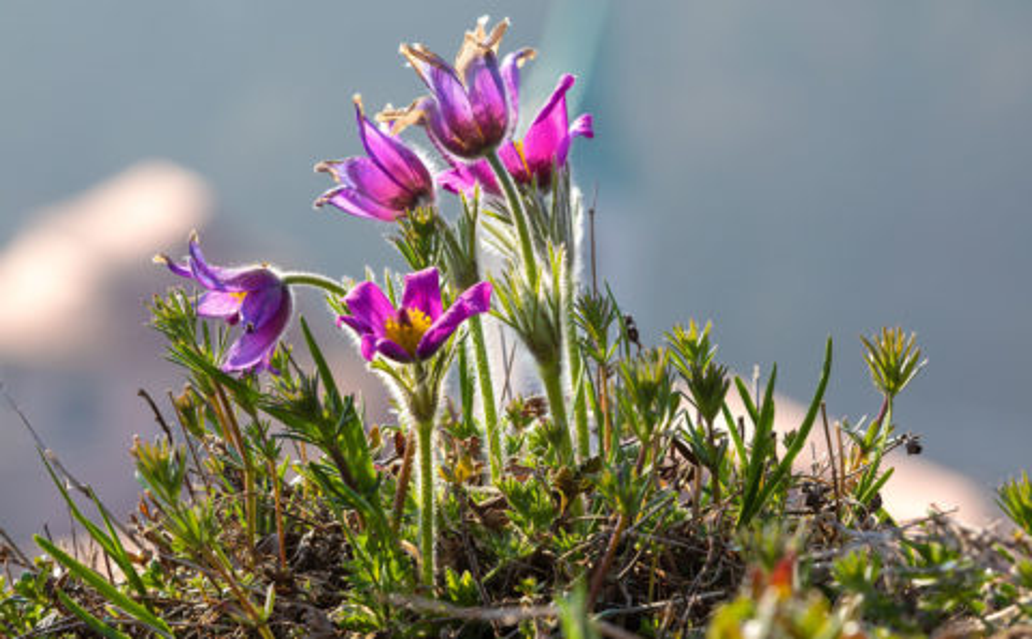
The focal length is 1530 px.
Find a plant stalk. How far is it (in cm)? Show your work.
Location: (426, 502)
Edge pixels: (426, 420), (431, 588)
Size in pixels = √((431 − 426)² + (588 − 420)²) = 168 px
True size ≈ 5.4 cm
Depth = focal length × true size ÷ size in pixels = 1530 × 5.4 ÷ 168 = 49.2 cm
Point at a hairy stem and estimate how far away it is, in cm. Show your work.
Location: (486, 399)
Edge pixels: (476, 315), (497, 483)
Size in pixels = √((497 − 476)² + (483 − 315)²) = 169 px
True size ≈ 6.3 cm
Depth = focal length × true size ÷ size in pixels = 1530 × 6.3 ÷ 169 = 57.0 cm
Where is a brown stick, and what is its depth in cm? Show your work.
Location: (605, 562)
Edge pixels: (588, 609), (624, 515)
Size in pixels = √((624 − 588)² + (609 − 515)²) = 101 px
True size ≈ 3.0 cm
Depth = focal length × true size ÷ size in pixels = 1530 × 3.0 ÷ 101 = 45.4 cm
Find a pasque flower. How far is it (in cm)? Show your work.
Location: (527, 149)
Edge pixels: (454, 192), (590, 115)
Size in pixels = √((590 − 454)² + (192 − 115)²) = 156 px
True size ≈ 5.8 cm
Depth = focal length × true size ÷ size in pixels = 1530 × 5.8 ÷ 156 = 56.9 cm
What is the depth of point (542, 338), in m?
0.502
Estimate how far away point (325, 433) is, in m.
0.493
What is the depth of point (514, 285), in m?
0.509
